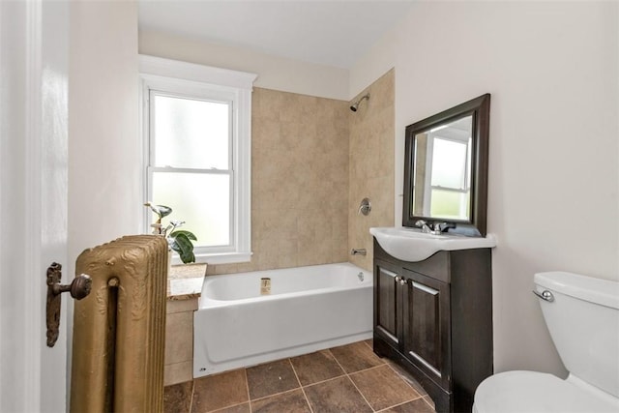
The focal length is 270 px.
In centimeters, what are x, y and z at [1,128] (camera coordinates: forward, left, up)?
(36, 42, 11)

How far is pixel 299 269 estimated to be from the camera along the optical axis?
2.79 metres

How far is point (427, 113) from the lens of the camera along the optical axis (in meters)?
1.92

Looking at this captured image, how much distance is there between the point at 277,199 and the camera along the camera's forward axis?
2.74 meters

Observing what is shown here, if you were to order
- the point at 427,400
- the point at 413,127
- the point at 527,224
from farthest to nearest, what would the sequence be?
the point at 413,127, the point at 427,400, the point at 527,224

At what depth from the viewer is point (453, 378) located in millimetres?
1347

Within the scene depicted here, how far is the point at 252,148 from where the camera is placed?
2.64m

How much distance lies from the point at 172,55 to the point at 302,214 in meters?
1.88

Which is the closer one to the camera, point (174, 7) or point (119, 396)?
point (119, 396)

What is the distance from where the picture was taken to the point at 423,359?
152 centimetres

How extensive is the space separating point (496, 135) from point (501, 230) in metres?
0.51

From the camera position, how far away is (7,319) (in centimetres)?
37

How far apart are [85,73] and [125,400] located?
95 cm

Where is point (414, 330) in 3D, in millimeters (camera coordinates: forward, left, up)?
(1597, -624, -736)

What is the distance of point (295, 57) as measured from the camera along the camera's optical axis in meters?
2.72

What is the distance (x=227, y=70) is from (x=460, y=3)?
74.5 inches

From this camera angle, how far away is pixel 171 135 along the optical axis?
2.48 m

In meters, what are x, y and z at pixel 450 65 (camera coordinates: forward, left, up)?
(1.72, -0.90, 0.91)

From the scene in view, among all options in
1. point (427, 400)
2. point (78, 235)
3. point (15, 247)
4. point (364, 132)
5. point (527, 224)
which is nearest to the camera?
point (15, 247)

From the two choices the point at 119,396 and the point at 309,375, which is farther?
the point at 309,375

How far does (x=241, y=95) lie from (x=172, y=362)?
2.26 metres

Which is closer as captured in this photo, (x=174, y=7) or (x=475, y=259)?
(x=475, y=259)

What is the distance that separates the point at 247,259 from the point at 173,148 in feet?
4.09
